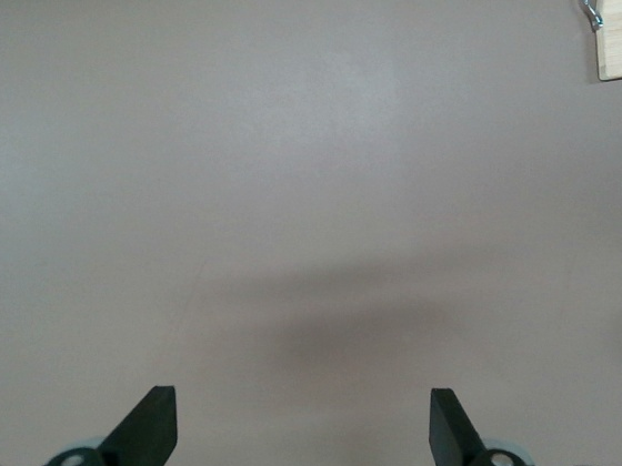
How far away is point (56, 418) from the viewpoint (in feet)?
2.07

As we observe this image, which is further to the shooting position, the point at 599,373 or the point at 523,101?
the point at 599,373

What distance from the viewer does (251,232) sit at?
57.2cm

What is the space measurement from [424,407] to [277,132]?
0.42 m

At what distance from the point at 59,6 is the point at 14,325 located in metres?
0.43

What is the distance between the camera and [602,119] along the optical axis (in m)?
0.52

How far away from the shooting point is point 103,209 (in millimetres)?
582

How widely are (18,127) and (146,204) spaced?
192 millimetres

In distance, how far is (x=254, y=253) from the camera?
1.887 feet

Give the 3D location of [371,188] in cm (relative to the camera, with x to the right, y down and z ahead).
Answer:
(7.8, -5.8, 55.2)

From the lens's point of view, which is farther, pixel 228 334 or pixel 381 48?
pixel 228 334

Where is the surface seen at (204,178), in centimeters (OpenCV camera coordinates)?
(-13.7, -7.1, 56.6)

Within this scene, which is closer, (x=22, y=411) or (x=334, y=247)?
(x=334, y=247)

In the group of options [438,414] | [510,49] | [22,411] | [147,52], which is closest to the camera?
[438,414]

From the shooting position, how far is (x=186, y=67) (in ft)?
1.80

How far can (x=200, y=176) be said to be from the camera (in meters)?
0.57

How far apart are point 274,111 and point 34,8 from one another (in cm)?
32.4

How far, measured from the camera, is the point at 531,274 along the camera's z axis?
1.809 feet

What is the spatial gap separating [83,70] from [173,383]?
0.43 m

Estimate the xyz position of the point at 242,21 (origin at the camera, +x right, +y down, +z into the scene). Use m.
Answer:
(-0.084, -0.262, 0.536)

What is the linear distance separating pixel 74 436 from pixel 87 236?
29.5cm

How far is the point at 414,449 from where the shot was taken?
23.46 inches

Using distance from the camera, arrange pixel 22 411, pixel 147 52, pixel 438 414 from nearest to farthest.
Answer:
pixel 438 414 → pixel 147 52 → pixel 22 411
